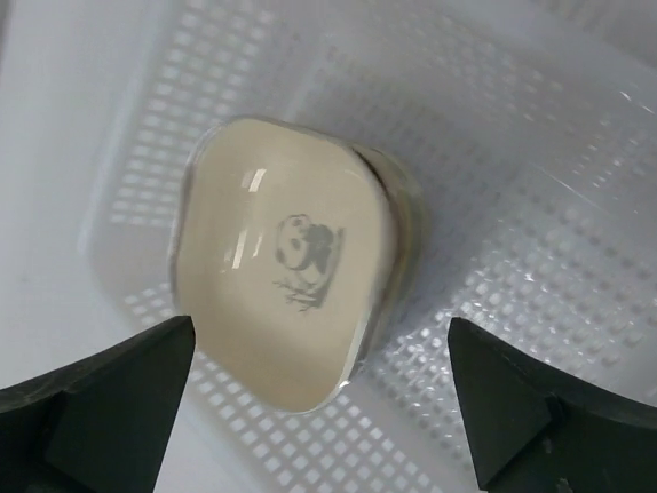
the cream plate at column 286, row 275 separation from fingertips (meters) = 0.13
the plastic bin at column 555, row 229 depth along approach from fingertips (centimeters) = 10
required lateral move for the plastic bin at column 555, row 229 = right
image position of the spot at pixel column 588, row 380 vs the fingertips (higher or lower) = lower
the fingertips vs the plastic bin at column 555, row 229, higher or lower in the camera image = lower
